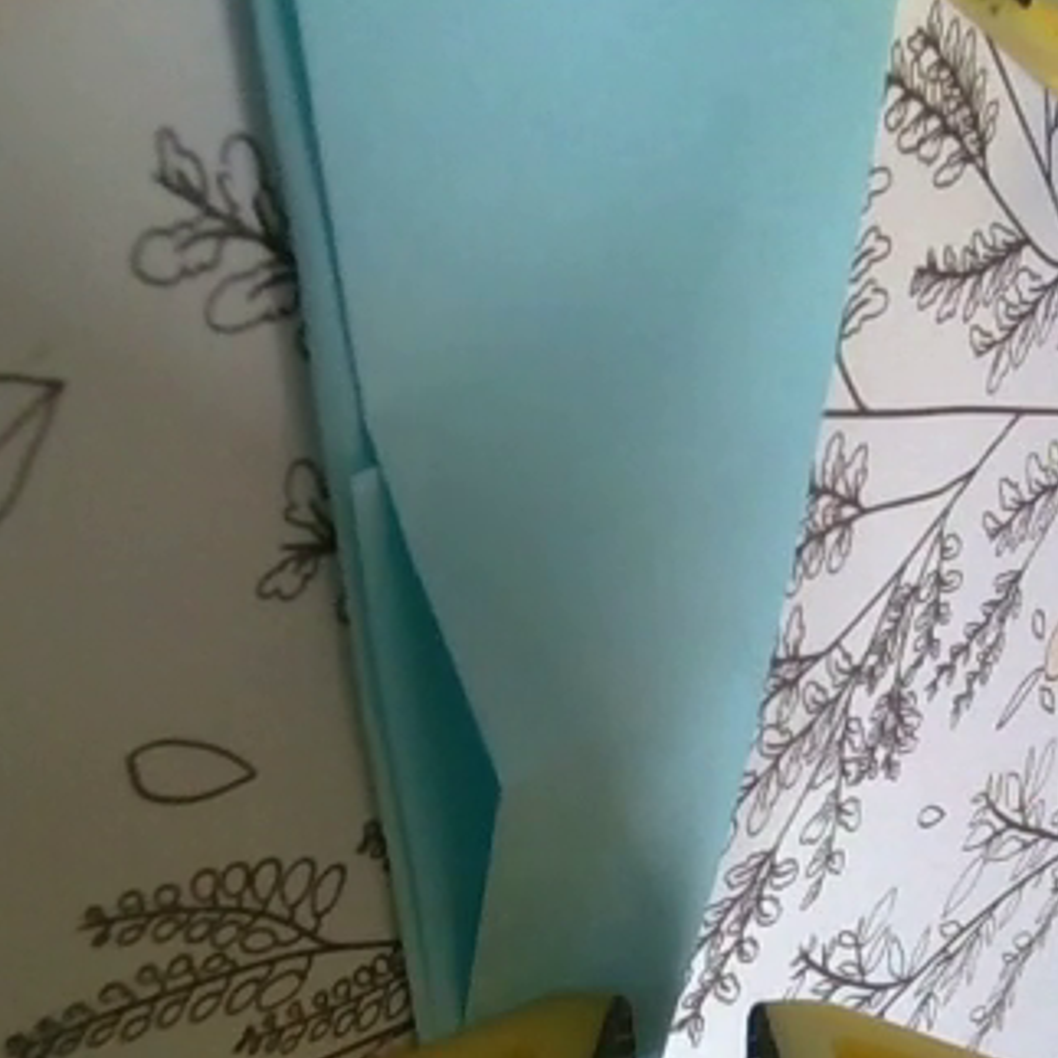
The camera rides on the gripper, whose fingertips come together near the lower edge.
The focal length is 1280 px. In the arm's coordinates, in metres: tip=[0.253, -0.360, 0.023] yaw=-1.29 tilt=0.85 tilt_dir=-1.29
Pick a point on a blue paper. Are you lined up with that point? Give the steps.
Blue paper: at (574, 37)
Going straight down, the gripper lands at: (646, 1029)
Error right in the image ≈ -0.002 m
Error up in the image ≈ 0.069 m
Image right, in the arm's axes = (cos(yaw), sin(yaw)) = (cos(-1.29), sin(-1.29)) = (0.277, -0.961)
Image up, in the arm's axes = (-sin(yaw), cos(yaw)) = (0.961, 0.277)
Move = error right × image right + error up × image up = -0.002 × (0.277, -0.961) + 0.069 × (0.961, 0.277) = (0.066, 0.021) m
Goal = tip + move = (0.253, -0.360) + (0.066, 0.021) = (0.319, -0.339) m
Distance to move = √(0.066² + 0.021²) = 0.069 m
Lined up (within 0.02 m)? 0.069 ≥ 0.02, so no
